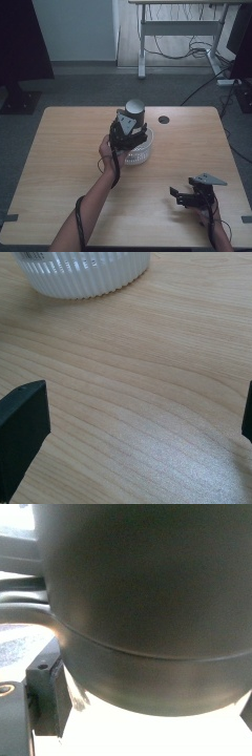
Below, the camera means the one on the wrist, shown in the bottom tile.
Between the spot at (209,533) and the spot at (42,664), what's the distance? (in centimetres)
7 centimetres.
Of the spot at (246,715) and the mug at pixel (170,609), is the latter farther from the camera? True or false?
False.
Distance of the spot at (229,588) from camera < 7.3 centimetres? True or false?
True.
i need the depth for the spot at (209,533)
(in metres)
0.04 metres.
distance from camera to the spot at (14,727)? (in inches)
2 inches.
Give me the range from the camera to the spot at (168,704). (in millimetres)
66 millimetres.
